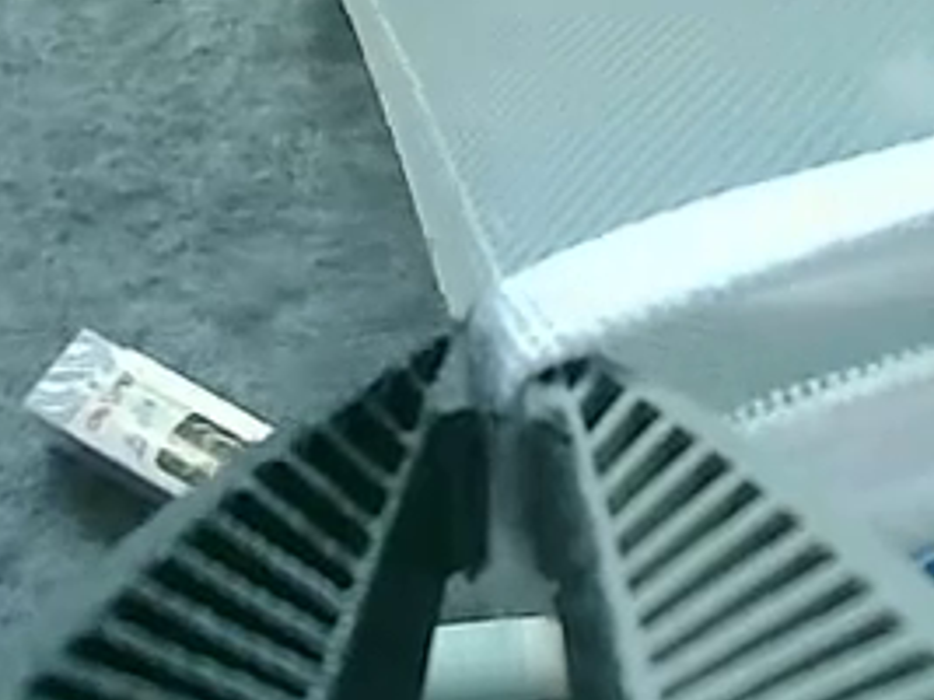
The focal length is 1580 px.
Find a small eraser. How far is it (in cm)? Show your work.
Location: (106, 397)
Opposite edges: (116, 471), (173, 371)
Apparent size = sqrt((173 - 116)^2 + (471 - 371)^2) = 115 px
Real size: about 1.7 cm
Depth = focal length * real size / apparent size = 1580 * 1.7 / 115 = 23.4 cm
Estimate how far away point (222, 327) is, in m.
0.275
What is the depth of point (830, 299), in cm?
12.0
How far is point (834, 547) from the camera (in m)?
0.096
